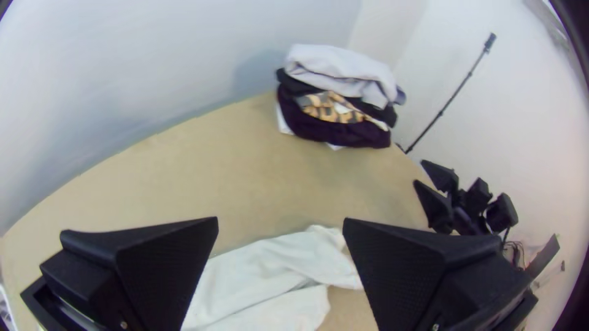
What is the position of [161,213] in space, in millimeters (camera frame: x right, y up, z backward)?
(-213, -78, -331)

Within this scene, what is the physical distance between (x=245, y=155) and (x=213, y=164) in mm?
73

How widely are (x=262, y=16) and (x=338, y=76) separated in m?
0.308

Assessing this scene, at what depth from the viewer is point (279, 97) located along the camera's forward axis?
1.746 feet

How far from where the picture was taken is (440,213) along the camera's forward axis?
0.261 m

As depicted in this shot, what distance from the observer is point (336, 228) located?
389 mm

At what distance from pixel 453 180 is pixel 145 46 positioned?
28.31 inches

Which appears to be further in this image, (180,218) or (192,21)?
(192,21)

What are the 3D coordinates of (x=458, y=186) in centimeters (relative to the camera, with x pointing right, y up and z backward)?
(35.6, -3.3, -31.1)

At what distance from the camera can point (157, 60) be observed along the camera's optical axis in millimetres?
402

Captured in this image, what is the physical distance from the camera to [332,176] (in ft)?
1.538

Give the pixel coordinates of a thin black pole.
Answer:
(453, 98)

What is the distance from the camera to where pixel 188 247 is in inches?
2.95

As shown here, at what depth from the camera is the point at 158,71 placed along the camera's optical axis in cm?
42.7

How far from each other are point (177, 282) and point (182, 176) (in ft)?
1.167

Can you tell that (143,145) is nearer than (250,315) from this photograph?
No

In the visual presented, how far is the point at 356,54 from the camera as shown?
46.8 cm

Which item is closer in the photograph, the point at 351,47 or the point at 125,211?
the point at 125,211
